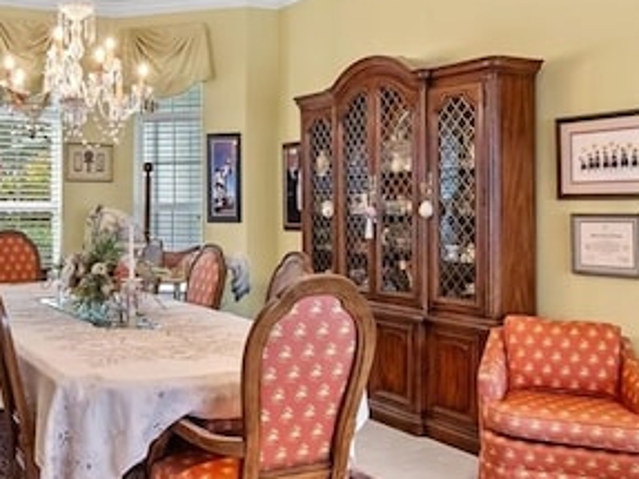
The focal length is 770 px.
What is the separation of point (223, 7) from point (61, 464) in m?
4.74

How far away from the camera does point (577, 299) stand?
14.4ft

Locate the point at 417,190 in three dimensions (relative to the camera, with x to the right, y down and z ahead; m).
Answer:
(0.55, -0.29, 4.71)

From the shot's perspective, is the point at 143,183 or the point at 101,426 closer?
the point at 101,426

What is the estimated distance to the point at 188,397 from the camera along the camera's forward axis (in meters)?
2.60

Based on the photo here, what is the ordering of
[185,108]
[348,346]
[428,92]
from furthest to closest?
1. [185,108]
2. [428,92]
3. [348,346]

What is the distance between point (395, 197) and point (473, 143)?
635 mm

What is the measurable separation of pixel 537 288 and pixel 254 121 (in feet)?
9.24

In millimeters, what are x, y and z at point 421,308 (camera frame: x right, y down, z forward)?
(562, 391, 4711)

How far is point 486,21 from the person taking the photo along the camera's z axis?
189 inches

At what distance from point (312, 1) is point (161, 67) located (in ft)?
4.44

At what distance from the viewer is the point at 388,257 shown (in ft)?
16.2

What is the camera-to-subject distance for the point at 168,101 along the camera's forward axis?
6.65 metres

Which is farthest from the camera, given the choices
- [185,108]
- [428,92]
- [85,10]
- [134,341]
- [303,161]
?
[185,108]

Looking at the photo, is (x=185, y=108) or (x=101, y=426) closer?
(x=101, y=426)

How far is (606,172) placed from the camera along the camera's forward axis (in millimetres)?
4213

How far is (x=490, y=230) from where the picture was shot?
14.3ft

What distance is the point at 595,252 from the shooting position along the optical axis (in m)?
4.28

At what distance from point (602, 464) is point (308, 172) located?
107 inches

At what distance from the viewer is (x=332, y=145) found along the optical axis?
5318mm

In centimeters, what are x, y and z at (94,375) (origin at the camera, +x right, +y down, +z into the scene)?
(-76, 46, 255)

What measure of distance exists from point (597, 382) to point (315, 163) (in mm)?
2337
